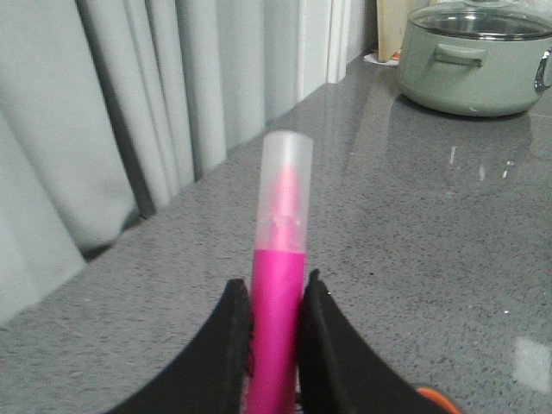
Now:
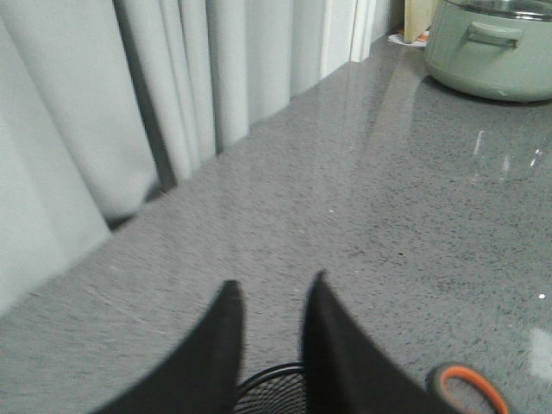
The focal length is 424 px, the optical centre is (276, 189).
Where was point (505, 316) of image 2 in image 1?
[471, 333]
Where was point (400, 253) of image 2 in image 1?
[371, 273]
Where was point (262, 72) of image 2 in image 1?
[237, 97]
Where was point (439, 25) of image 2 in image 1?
[408, 47]
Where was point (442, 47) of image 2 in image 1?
[412, 67]
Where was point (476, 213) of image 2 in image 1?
[445, 230]
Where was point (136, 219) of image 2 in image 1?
[112, 249]
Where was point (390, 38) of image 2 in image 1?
[365, 58]
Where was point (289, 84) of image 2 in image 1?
[265, 107]
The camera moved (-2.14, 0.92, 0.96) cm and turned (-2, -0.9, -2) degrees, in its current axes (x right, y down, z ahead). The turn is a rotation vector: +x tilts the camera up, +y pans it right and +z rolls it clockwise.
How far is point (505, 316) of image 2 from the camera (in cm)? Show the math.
In image 1: (471, 333)
Lens distortion: small
Corrected for the turn = (471, 333) rotated by (2, 0.9, 2) degrees = (472, 324)
Parallax in x = 472 - 505 = -33 px
Pixels from centre = 472 - 276 = 196 px
Depth = (focal length * move right - pixels from centre * move ahead) / parallax = (424 * (-2.14) - 196 * 0.96) / (-33) = (-907.36 - 188.16) / (-33) = -1095.52 / (-33) = 33.2 cm
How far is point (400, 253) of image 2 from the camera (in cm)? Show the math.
In image 1: (371, 273)
Lens distortion: small
Corrected for the turn = (371, 273) rotated by (2, 0.9, 2) degrees = (375, 261)
Parallax in x = 375 - 400 = -25 px
Pixels from centre = 375 - 276 = 99 px
Depth = (focal length * move right - pixels from centre * move ahead) / parallax = (424 * (-2.14) - 99 * 0.96) / (-25) = (-907.36 - 95.04) / (-25) = -1002.4 / (-25) = 40.1 cm
